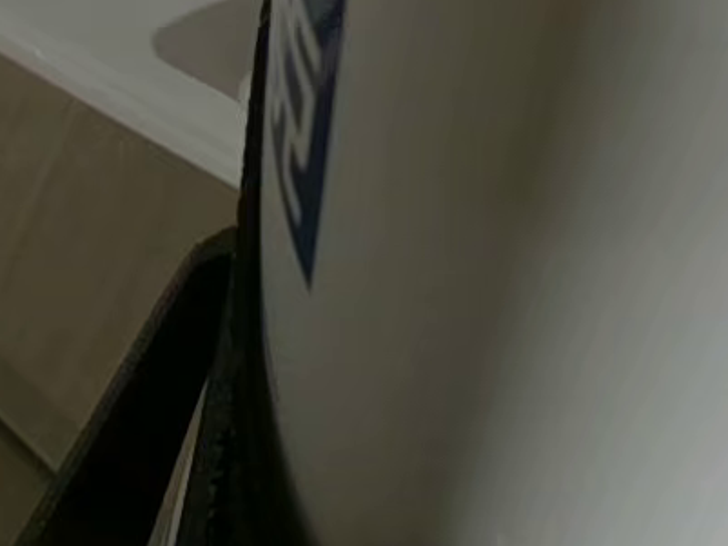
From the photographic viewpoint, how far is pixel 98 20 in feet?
0.990

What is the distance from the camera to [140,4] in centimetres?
29.6

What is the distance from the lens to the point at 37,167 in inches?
27.76

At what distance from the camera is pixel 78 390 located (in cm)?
70.6

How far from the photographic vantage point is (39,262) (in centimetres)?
71.2
